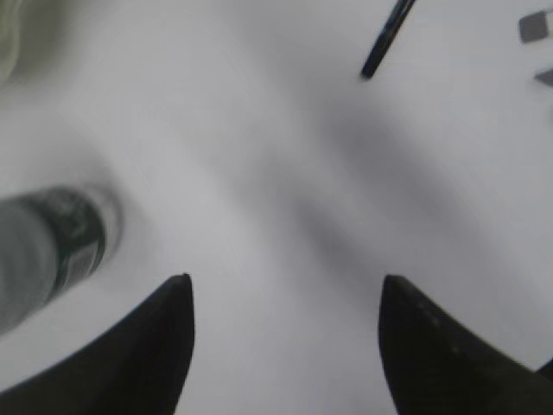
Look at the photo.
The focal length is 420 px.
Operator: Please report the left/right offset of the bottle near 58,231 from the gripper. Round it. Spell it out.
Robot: Left: five inches
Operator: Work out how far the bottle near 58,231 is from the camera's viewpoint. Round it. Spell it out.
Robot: Nine inches
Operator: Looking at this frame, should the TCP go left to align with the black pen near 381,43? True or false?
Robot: False
